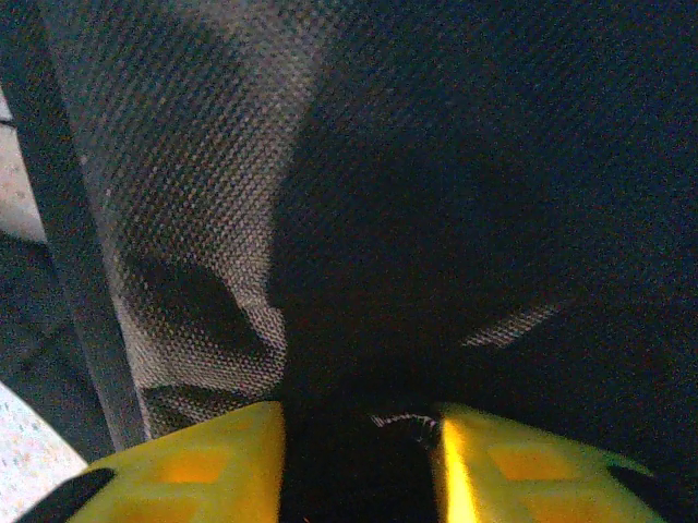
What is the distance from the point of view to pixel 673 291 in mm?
76

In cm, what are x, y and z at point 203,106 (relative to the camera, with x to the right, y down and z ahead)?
(-2.3, -2.5, 6.6)

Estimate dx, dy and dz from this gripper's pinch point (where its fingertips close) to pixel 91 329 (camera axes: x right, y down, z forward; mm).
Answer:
(-65, -19, 11)

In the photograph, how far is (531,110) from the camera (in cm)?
6.7

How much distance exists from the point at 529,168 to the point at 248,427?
67 millimetres

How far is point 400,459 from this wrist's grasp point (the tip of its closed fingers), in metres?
0.012

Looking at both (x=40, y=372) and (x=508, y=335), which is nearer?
(x=508, y=335)

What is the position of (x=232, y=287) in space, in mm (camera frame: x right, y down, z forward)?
(-21, 4, 75)

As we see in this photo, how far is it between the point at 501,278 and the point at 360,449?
0.045 m

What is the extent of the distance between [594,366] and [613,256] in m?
0.023

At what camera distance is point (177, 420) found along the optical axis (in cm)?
8.5

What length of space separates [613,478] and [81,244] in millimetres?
114

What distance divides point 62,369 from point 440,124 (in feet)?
0.530

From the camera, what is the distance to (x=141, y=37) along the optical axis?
63 millimetres

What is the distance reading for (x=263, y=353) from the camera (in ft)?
0.257

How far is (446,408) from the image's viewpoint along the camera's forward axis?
0.085 metres

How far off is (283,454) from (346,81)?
0.249 ft

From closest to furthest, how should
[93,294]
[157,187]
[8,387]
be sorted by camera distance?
[157,187], [93,294], [8,387]

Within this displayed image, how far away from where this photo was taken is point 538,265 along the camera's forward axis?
74 mm

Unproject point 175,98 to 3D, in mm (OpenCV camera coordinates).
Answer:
(-27, -26, 65)

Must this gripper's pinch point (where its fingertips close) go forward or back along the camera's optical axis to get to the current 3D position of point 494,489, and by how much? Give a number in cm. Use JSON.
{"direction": "back", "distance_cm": 3.4}

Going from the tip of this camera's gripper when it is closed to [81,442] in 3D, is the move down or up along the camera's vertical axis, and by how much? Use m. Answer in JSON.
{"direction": "down", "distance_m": 0.032}

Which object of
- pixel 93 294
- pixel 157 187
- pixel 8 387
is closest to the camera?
pixel 157 187

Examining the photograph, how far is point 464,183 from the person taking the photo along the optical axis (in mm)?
70

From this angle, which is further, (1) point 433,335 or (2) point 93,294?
(2) point 93,294

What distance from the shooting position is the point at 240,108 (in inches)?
2.59
